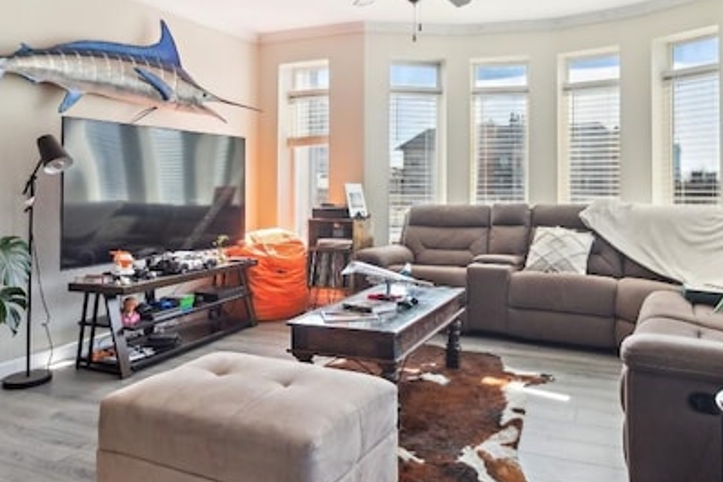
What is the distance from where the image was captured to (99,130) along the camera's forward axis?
376 centimetres

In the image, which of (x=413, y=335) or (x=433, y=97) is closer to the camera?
(x=413, y=335)

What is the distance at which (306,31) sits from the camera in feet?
17.4

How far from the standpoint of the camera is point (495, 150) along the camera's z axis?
526cm

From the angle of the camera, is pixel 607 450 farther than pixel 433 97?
No

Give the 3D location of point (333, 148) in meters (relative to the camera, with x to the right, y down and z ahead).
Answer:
(-0.27, -0.97, 5.37)

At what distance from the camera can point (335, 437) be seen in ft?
5.58

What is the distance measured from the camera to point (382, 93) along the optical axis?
517 centimetres

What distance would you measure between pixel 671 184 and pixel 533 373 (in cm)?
240

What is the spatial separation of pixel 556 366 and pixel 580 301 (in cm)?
59

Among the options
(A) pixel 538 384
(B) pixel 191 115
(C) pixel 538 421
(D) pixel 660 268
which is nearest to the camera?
(C) pixel 538 421

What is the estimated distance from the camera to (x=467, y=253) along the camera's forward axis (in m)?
4.87

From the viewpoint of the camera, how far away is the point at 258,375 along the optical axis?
2051 millimetres

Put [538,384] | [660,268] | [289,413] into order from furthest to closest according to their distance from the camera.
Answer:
[660,268], [538,384], [289,413]

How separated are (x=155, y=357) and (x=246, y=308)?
107cm

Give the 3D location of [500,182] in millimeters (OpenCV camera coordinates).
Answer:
(1452, -610, 5278)

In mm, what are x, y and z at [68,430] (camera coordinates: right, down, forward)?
(-1432, 917, 2840)

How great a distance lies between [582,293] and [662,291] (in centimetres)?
56

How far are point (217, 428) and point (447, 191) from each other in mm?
4029

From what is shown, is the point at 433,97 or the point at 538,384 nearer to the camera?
the point at 538,384

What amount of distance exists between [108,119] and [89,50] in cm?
59

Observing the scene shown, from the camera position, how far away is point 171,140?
427cm

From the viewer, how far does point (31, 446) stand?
267 centimetres
